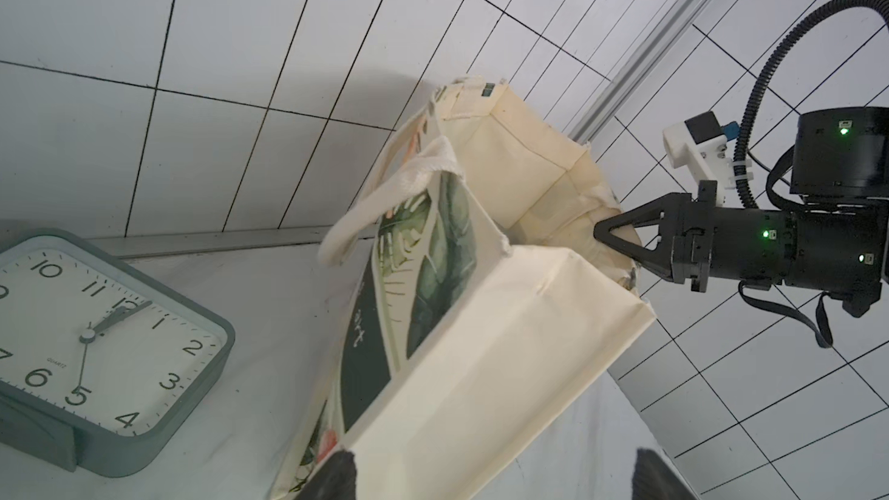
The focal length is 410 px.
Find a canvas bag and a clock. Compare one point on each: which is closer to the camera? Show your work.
Canvas bag: at (499, 308), depth ≈ 18.3 cm
Clock: at (46, 344), depth ≈ 24.3 cm
Comparison: 18.3 < 24.3
Closer to the camera: canvas bag
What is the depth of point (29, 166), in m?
0.285
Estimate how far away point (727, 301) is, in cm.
61.6
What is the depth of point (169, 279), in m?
0.341
